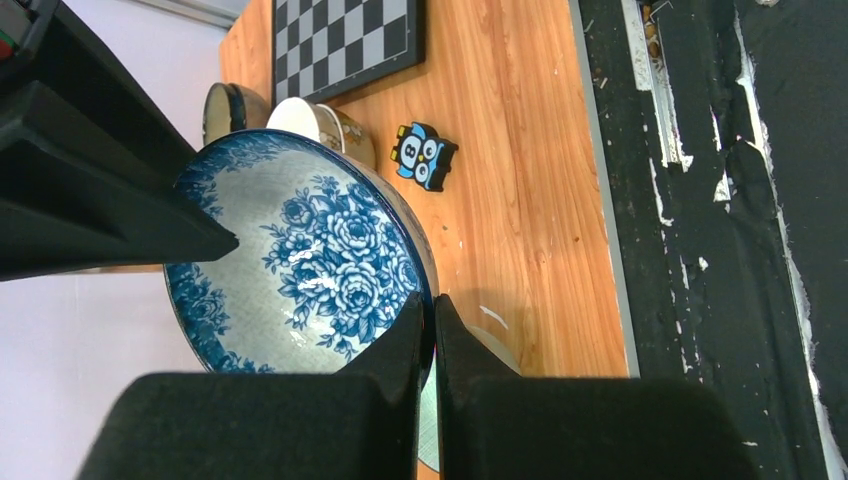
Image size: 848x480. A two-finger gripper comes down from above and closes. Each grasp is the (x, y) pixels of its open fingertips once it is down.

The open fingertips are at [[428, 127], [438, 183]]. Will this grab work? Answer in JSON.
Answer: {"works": false, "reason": "too_narrow"}

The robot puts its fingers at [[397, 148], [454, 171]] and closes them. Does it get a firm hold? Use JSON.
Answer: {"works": true}

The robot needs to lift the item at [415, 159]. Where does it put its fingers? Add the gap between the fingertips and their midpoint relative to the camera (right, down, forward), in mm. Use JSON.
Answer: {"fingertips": [[414, 190], [437, 116]], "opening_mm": 76, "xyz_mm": [-6, -88, 422]}

